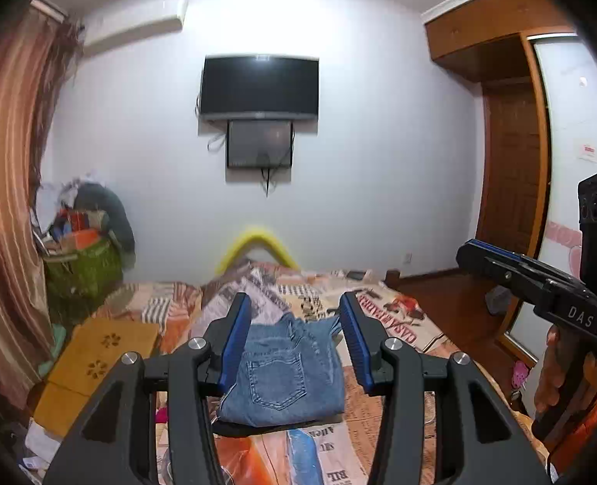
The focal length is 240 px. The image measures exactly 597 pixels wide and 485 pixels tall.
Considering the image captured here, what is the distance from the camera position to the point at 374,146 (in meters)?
1.519

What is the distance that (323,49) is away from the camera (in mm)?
1221

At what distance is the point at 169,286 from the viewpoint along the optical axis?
3.049ft

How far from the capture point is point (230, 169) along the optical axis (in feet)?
4.527

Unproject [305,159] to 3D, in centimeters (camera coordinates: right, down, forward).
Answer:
(4.8, -53.0, 145.6)

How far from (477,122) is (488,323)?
6.155ft

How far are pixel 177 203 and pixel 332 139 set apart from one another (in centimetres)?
108.6

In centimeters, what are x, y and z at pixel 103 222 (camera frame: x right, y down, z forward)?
(-120.2, -11.9, 109.9)

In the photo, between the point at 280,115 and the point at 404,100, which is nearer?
the point at 280,115

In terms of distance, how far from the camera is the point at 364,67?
1.312 meters

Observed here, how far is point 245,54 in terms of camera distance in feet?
3.660

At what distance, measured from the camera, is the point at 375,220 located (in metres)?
1.698

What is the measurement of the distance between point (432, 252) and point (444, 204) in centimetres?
45.7

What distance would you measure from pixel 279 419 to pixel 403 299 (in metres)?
0.610

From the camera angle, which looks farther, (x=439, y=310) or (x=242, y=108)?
(x=439, y=310)

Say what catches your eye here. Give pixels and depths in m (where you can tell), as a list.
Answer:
- blue jeans [287, 380]: 0.397 m
- television [260, 86]: 1.186 m
- yellow foam arch [256, 241]: 1.527 m
- wooden door [507, 164]
- printed bedspread [391, 326]
- green basket [82, 268]

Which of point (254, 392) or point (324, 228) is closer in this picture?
point (254, 392)

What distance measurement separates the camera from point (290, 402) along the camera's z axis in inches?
13.68
